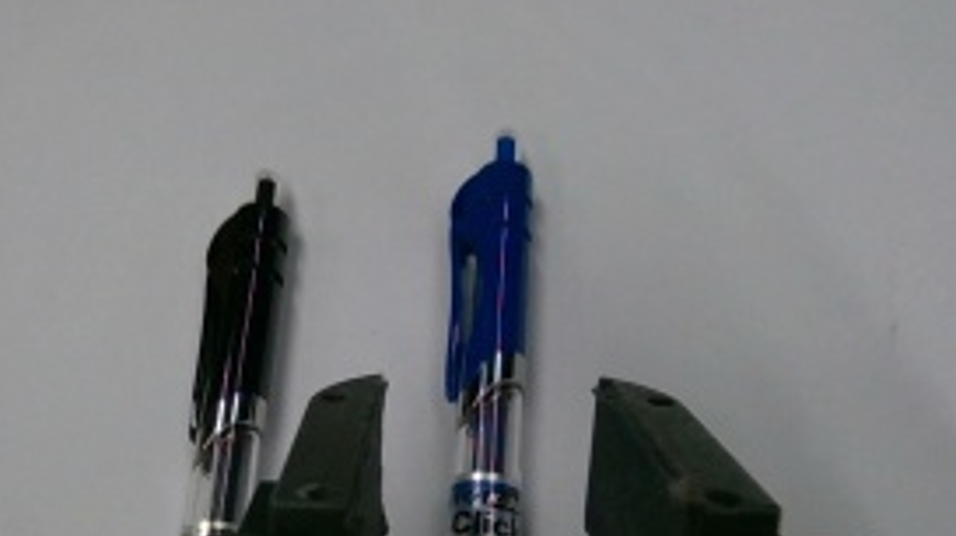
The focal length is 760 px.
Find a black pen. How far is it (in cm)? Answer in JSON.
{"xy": [246, 250], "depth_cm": 15.0}
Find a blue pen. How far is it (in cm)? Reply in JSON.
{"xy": [481, 362], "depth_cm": 13.4}
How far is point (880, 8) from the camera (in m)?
0.168
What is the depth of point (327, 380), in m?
0.147
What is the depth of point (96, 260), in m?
0.168
